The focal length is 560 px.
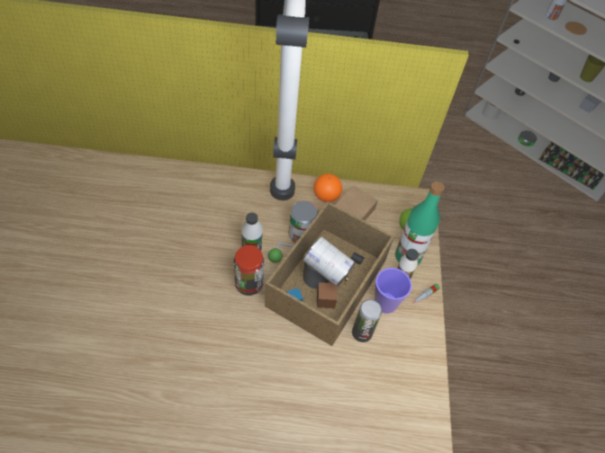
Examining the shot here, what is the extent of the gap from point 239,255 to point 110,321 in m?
0.361

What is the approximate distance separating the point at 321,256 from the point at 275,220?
0.297m

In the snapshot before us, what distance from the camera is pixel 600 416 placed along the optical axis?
2.007 meters

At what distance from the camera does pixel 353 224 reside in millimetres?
1482

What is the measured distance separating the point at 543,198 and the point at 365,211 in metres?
1.397

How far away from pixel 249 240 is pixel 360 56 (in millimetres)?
618

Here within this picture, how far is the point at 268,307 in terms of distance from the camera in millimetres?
1414

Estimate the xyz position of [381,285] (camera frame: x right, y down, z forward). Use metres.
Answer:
(0.203, 0.152, 1.436)

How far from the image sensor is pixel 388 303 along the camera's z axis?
1374 millimetres

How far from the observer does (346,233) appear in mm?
1529

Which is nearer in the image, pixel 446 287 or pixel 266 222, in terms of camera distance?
pixel 266 222

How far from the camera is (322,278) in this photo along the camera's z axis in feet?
4.656

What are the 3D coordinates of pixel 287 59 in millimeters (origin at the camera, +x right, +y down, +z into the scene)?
(-31, -345, 1149)

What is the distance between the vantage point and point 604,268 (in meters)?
2.389

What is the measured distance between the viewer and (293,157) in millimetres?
1485

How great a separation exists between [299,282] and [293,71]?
557mm

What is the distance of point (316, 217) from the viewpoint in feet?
4.756

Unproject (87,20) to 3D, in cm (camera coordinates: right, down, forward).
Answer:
(-60.4, -58.1, 156.4)

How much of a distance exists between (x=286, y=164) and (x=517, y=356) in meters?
1.240
